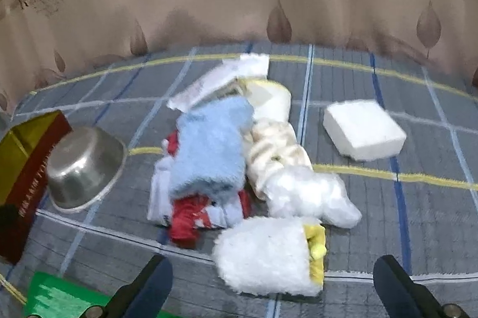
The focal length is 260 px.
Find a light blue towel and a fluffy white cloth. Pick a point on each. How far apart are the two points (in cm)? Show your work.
Light blue towel: at (208, 164), depth ≈ 18.2 cm
Fluffy white cloth: at (262, 256), depth ≈ 15.7 cm
Difference across the image ≈ 7.2 cm
Depth difference = 18.2 - 15.7 = 2.5 cm
Distance = sqrt(difference across the image^2 + depth difference^2) = sqrt(7.2^2 + 2.5^2) = 7.6 cm
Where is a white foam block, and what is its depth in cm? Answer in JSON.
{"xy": [362, 130], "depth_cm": 24.8}
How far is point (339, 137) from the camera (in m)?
0.258
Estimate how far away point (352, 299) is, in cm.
17.3
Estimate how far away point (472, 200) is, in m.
0.222
